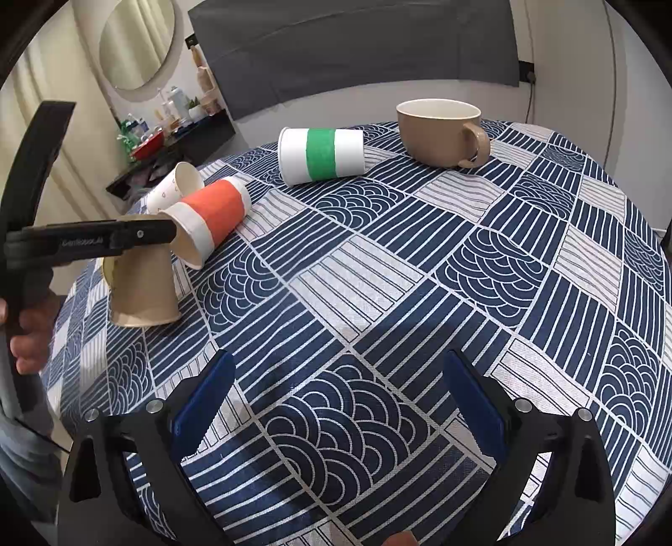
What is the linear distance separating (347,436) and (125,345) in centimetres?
25.0

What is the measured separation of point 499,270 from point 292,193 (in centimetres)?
23.8

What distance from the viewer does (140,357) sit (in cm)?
19.1

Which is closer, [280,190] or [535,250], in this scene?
[535,250]

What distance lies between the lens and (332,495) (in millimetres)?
101

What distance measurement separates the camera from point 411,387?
132mm

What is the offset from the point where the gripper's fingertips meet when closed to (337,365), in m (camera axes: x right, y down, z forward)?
(0.000, 0.016, 0.022)

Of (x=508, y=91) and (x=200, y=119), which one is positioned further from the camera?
(x=200, y=119)

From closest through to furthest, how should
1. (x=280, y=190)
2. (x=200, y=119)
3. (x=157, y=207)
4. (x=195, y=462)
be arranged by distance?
(x=195, y=462) → (x=280, y=190) → (x=157, y=207) → (x=200, y=119)

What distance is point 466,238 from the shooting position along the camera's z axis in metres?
0.190

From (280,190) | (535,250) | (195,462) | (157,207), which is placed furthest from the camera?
(157,207)

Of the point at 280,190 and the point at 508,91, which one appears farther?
the point at 508,91

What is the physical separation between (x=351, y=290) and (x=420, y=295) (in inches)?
1.95

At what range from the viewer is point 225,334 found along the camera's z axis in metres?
0.186

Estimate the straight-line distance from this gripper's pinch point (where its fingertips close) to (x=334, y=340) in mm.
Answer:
34

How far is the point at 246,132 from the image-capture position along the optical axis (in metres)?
0.959

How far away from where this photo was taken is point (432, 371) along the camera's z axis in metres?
0.134

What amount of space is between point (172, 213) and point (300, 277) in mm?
135

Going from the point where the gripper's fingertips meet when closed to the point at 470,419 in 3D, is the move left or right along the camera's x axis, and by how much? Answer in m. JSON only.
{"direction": "right", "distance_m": 0.051}

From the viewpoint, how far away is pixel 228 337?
0.184 metres

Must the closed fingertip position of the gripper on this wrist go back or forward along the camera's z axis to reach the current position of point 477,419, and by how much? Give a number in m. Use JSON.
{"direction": "back", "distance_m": 0.056}

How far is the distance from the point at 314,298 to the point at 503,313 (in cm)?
13.4

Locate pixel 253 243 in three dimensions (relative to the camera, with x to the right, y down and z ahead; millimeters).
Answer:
(-81, -36, 248)

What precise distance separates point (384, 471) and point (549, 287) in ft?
0.547

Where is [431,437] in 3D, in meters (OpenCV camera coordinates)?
(0.051, 0.083, 0.111)

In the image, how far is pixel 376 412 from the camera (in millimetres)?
128

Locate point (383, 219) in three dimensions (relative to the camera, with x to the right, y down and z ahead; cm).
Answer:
(4.4, -5.4, 22.7)
